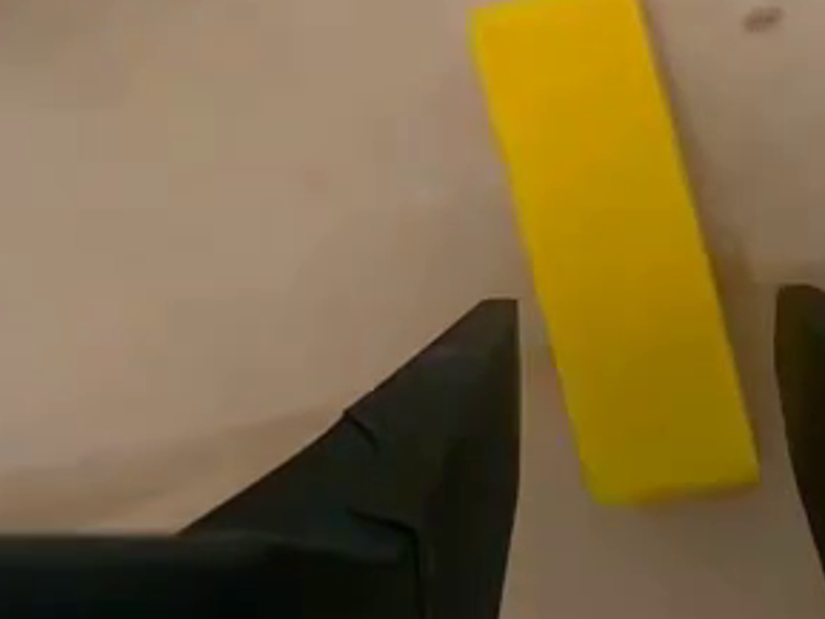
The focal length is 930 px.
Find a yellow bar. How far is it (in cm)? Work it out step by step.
Location: (580, 118)
Endpoints: (532, 266), (698, 222)
Span in the image = √((698 - 532)² + (266 - 222)²) = 172 px
Actual span ≈ 2.5 cm
Distance from the camera = focal length × actual span / span in the image = 930 × 2.5 / 172 = 13.5 cm
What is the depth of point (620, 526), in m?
0.15
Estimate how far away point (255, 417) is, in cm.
16.3
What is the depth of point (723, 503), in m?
0.15
